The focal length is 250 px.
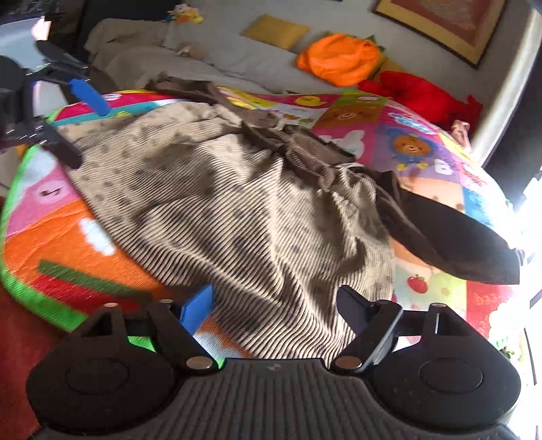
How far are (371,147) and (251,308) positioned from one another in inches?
19.70

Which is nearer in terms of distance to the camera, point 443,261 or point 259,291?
point 259,291

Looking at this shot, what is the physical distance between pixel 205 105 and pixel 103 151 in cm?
20.1

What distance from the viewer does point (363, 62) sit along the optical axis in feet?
3.38

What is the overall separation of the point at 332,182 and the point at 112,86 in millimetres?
1567

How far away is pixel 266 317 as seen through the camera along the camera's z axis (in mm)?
144

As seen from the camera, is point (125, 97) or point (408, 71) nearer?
point (125, 97)

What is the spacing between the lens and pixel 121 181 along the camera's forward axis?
0.635ft

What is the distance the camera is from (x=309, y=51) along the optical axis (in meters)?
1.07

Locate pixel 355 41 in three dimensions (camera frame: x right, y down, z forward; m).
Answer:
(0.438, -1.017, 1.042)

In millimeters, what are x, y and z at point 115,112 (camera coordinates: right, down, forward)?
(-233, -170, 289)

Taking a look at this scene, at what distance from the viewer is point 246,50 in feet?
4.24

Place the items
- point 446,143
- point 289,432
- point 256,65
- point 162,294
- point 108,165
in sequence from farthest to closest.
point 256,65
point 446,143
point 108,165
point 162,294
point 289,432

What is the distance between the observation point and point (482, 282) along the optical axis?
24.4 cm

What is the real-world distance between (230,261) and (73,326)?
108 millimetres

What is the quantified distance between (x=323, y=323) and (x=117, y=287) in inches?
5.18

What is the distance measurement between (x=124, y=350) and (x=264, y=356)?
96mm

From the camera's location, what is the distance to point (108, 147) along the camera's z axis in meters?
0.21

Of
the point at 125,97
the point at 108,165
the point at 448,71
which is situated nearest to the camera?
the point at 108,165

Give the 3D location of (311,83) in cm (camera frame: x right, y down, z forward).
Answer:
(18.4, -73.9, 112.6)

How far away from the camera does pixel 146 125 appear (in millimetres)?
252

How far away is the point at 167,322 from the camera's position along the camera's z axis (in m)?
0.07

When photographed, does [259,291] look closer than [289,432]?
No
